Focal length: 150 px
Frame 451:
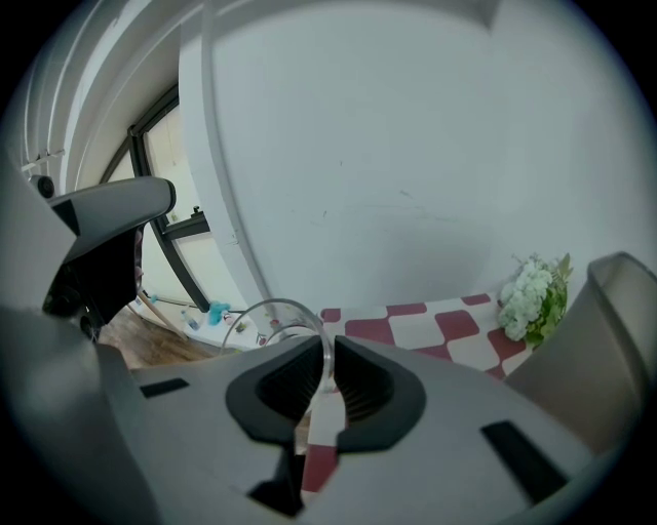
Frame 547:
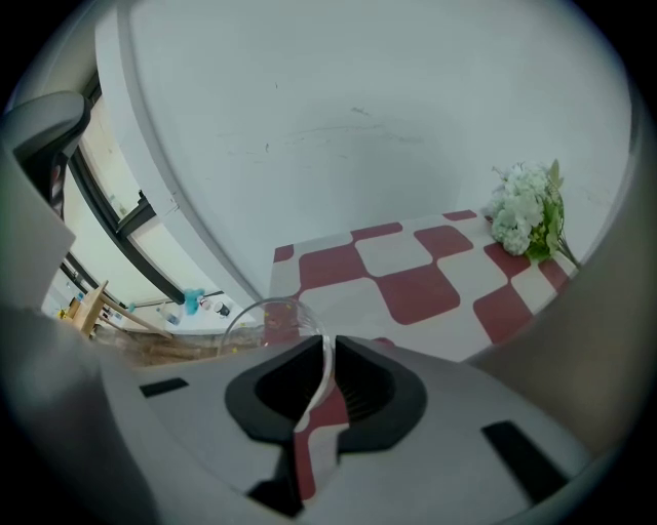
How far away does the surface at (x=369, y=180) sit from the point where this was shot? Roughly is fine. 40 centimetres
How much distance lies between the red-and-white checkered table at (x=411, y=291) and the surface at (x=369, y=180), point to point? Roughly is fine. 35 centimetres
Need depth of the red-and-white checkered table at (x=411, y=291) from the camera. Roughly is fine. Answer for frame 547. 16 centimetres
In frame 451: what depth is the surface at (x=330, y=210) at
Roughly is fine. 43 centimetres
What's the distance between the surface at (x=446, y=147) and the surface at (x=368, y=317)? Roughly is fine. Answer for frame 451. 48 centimetres
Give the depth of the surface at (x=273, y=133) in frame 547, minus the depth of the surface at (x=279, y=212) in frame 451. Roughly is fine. -16 centimetres
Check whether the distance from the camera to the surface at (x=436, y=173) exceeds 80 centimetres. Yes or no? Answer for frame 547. No
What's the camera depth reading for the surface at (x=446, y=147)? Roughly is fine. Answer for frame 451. 30 centimetres
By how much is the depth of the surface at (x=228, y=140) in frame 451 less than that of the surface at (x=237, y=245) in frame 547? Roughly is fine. 16 centimetres
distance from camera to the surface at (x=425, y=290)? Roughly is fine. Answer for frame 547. 16 centimetres
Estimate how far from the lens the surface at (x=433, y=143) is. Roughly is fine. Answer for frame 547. 33 centimetres
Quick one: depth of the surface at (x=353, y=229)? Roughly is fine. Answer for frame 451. 45 centimetres
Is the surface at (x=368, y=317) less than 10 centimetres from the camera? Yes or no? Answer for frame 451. No
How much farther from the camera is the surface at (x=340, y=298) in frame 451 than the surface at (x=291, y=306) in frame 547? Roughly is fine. 48 centimetres
